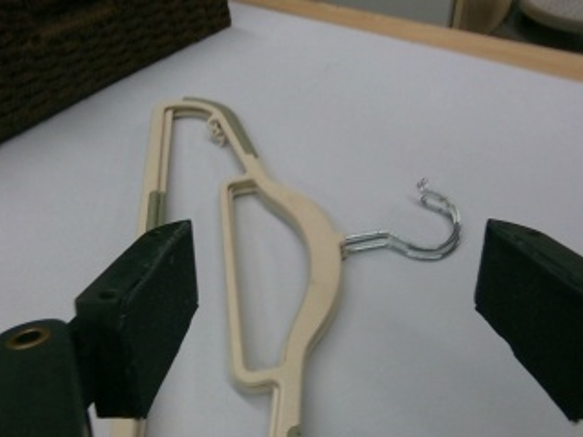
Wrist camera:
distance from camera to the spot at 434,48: 42 cm
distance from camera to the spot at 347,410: 19 cm
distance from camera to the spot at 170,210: 30 cm
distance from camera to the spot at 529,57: 42 cm
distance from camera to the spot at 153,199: 29 cm
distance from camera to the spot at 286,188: 29 cm
